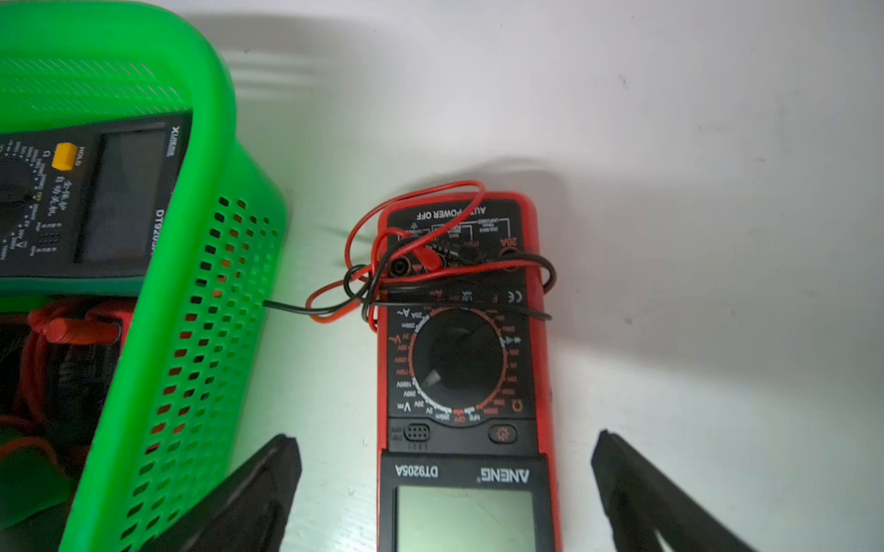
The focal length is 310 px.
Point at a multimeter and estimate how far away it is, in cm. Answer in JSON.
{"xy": [87, 181], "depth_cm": 14.8}
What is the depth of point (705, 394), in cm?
16.1
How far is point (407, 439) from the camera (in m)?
0.147
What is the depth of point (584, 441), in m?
0.166
